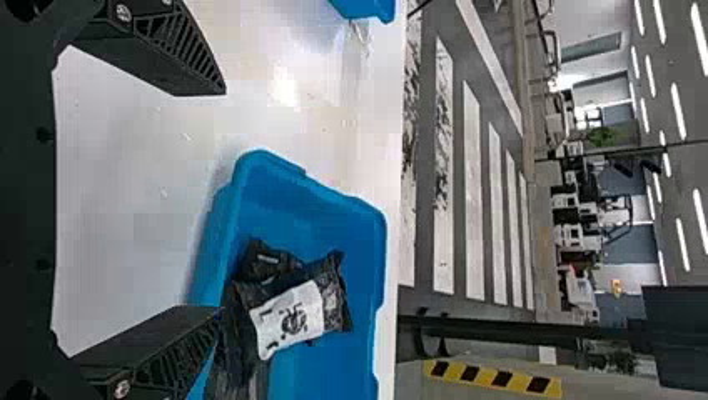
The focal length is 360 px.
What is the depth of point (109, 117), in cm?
29.2
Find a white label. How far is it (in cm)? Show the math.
Location: (288, 319)
Opposite edges: (257, 334), (321, 305)
Apparent size = √((321 − 257)² + (334 − 305)²) = 70 px
Actual size ≈ 6.3 cm
Depth = focal length × actual size / apparent size = 360 × 6.3 / 70 = 32.4 cm
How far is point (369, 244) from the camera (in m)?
0.468
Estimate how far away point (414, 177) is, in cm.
257.2
